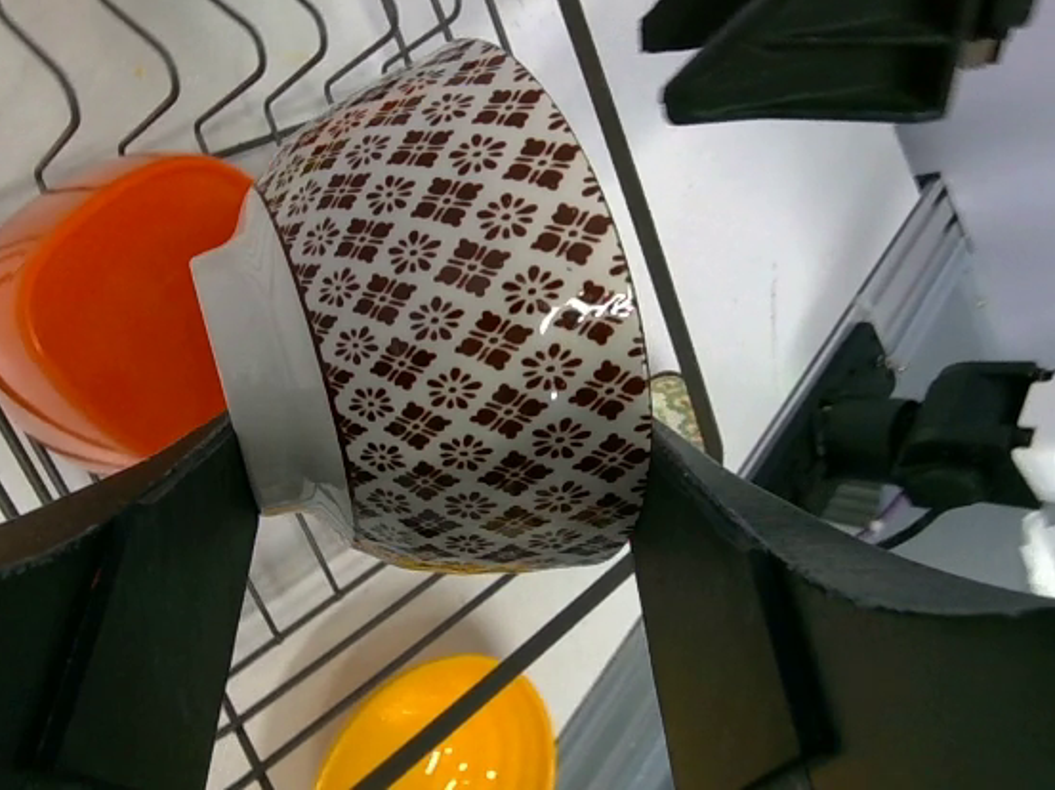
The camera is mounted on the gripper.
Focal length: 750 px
Who's closer to the camera, the patterned bowl seen at (451,260) or the orange bowl seen at (77,317)?
1: the orange bowl
2: the patterned bowl
2

is the patterned bowl seen at (451,260) thinner than 10 cm across
1: No
2: Yes
2

